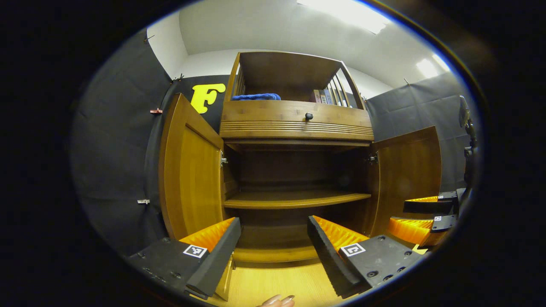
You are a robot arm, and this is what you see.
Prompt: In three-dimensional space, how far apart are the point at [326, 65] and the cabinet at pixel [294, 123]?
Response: 0.597 metres.

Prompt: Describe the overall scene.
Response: A brown wooden piece of furniture stands in front of the camera, with a blue item in its upper section and empty space below. Black gripper parts with orange ridged fingers reach in from the bottom, and dark fabric hangs on both sides. A yellow letter F is on a dark surface at the left, and ceiling lights shine above.

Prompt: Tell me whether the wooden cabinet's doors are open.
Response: Yes, both of its doors are open.

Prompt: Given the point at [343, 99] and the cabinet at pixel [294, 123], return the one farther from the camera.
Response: The point at [343, 99].

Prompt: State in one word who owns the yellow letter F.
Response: Unknown

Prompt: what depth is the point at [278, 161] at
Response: 0.699 metres.

